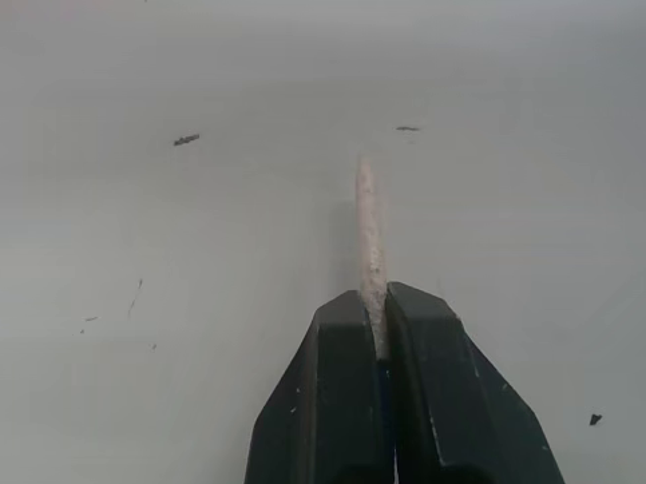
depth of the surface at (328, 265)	12.2 centimetres
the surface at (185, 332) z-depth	11.5 centimetres
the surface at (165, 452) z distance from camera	9.9 centimetres
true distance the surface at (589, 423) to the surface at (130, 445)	8.9 centimetres
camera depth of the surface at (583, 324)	11.4 centimetres
